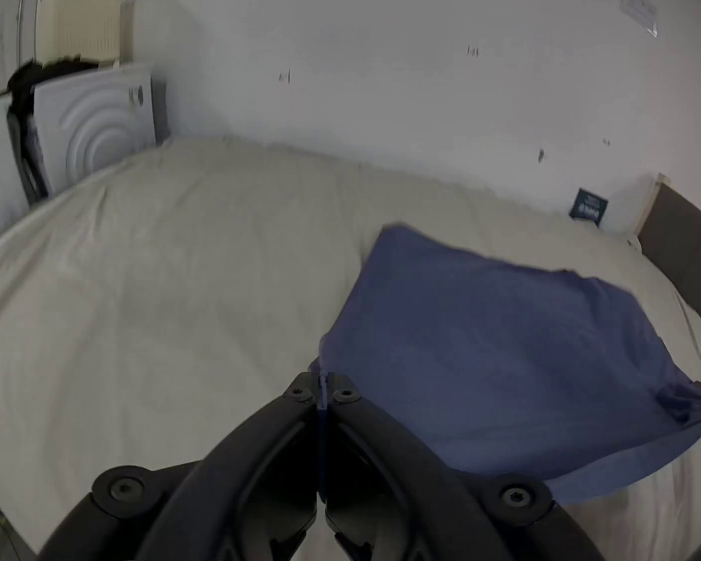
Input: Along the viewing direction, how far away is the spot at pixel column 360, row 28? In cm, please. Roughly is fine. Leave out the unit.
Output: 68
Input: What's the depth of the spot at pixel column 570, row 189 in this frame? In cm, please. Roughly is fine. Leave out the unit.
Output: 85
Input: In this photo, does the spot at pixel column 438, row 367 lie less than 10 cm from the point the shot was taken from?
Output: No.
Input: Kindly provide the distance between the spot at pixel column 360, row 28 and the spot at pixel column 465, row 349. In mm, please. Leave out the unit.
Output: 971
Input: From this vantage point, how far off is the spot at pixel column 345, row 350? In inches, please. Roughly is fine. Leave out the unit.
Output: 12
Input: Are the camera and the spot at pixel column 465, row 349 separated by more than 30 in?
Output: No.
